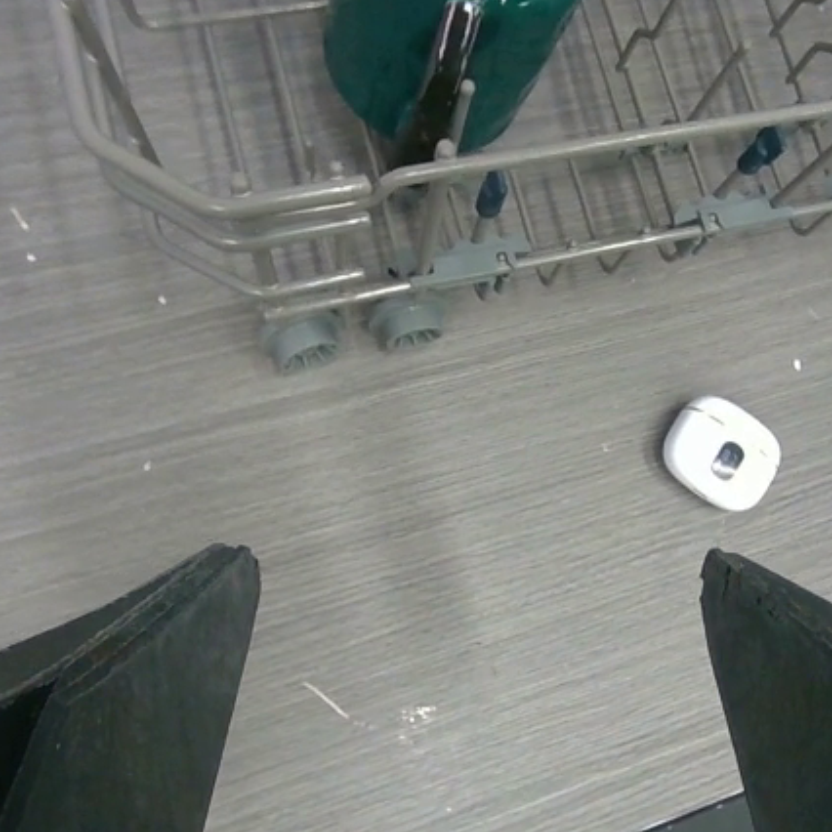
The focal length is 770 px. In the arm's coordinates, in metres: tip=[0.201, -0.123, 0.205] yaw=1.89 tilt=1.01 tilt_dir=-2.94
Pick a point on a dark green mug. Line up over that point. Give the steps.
Dark green mug: at (401, 51)
Where the gripper would land: (399, 562)
Error right in the picture: about -0.010 m
Error up in the picture: about 0.179 m
Picture right, in the arm's axes = (cos(yaw), sin(yaw)) = (cos(1.89), sin(1.89)) = (-0.314, 0.949)
Picture up, in the arm's axes = (-sin(yaw), cos(yaw)) = (-0.949, -0.314)
Move = error right * picture right + error up * picture up = -0.010 * (-0.314, 0.949) + 0.179 * (-0.949, -0.314) = (-0.167, -0.066) m
Goal = tip + move = (0.201, -0.123) + (-0.167, -0.066) = (0.034, -0.189) m
Length of the move = sqrt((-0.167)^2 + (-0.066)^2) = 0.180 m
Lined up already (within 0.02 m)? 0.180 >= 0.02, so no
